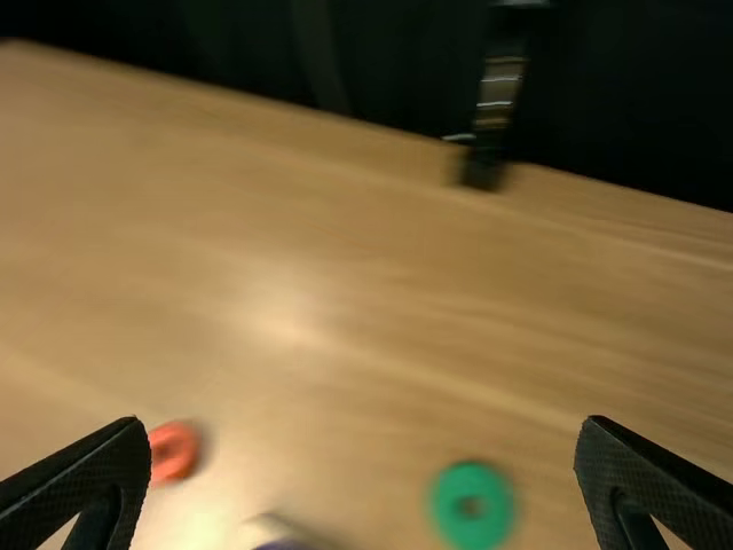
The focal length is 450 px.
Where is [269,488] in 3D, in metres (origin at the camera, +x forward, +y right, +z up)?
(0.330, -0.067, -0.158)

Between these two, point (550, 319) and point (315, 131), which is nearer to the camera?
point (550, 319)

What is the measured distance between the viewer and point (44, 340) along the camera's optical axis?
394 mm

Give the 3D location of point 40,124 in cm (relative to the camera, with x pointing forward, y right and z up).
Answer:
(51.2, -37.1, 17.8)

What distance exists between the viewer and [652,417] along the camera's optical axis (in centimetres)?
33.4

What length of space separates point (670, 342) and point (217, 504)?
1.240ft

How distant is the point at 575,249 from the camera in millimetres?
397

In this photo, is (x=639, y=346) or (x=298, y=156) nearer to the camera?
(x=639, y=346)

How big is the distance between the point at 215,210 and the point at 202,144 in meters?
0.090

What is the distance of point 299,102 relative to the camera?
0.499m

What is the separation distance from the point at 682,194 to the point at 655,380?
231mm

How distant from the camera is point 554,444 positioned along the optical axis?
1.083 feet

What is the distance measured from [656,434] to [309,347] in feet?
0.899

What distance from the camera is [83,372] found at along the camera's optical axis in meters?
0.379

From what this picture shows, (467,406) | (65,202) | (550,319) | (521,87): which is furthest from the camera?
(65,202)

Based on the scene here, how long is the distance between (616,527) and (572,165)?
472mm

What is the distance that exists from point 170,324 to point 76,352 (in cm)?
8.5

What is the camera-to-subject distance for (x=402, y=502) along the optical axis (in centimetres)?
32.0

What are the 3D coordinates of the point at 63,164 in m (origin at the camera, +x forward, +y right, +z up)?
(0.483, -0.325, 0.124)

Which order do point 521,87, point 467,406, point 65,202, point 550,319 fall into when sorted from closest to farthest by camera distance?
point 467,406
point 550,319
point 521,87
point 65,202

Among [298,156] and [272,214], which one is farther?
[298,156]

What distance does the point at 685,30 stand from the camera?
354 mm

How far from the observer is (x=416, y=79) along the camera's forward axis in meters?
0.438
